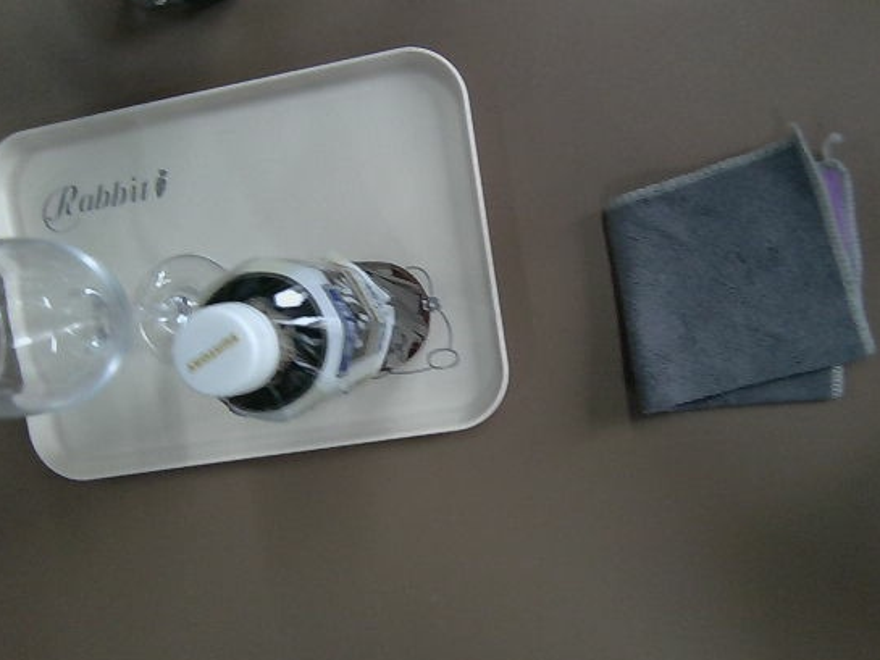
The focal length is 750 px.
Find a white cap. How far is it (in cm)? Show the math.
Location: (241, 368)
Edge pixels: (173, 349), (280, 349)
Span in the image = 280 − 173 = 107 px
Physical span ≈ 4.1 cm
Depth = focal length × physical span ÷ span in the image = 750 × 4.1 ÷ 107 = 28.7 cm
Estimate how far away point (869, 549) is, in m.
0.406
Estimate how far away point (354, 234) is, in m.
0.436
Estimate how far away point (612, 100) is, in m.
0.408
